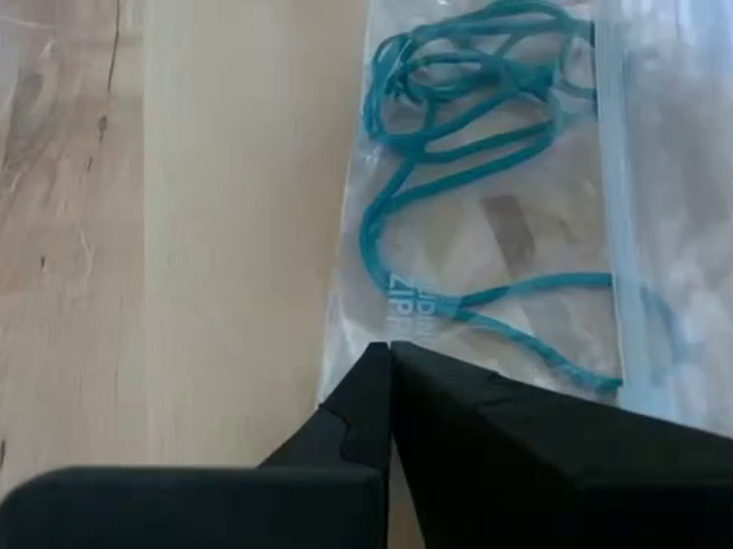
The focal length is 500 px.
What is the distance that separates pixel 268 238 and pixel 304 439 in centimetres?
7.2

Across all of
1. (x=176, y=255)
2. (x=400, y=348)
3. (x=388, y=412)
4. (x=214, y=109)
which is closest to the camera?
(x=388, y=412)

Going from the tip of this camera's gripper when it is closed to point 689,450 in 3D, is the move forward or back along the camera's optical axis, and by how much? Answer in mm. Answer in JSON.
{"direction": "back", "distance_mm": 61}

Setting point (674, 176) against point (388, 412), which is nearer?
point (388, 412)

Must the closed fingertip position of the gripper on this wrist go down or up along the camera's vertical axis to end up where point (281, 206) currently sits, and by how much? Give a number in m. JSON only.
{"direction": "up", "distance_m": 0.037}

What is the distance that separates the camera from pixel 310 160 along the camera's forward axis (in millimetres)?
139

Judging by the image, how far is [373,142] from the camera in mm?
141

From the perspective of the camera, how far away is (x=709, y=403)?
0.353ft

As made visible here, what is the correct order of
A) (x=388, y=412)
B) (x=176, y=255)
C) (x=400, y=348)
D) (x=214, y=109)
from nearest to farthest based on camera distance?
(x=388, y=412), (x=400, y=348), (x=176, y=255), (x=214, y=109)

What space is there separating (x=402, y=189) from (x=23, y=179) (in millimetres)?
111

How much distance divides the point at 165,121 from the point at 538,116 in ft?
0.36

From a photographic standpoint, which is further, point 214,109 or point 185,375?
point 214,109

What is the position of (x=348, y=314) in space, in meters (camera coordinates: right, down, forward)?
(-0.004, 0.010, 0.118)

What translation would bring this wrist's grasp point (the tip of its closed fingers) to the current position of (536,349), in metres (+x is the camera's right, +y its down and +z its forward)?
(0.034, -0.002, 0.004)

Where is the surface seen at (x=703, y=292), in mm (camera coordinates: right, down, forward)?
(79, 4, 119)

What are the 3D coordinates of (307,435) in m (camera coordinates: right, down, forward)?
(-0.008, 0.022, 0.066)

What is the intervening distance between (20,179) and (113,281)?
1.96 inches

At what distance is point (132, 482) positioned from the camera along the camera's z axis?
3.5 centimetres

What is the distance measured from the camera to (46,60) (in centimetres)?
16.2

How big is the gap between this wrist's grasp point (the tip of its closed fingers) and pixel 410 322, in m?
0.01

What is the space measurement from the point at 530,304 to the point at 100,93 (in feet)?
0.47

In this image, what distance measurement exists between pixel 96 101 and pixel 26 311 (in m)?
0.07

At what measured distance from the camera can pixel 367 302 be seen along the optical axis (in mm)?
120

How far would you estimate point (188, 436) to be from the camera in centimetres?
10.6

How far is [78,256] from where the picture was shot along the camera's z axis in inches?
5.01

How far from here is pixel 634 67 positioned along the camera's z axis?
0.496ft

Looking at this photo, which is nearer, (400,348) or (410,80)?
(400,348)
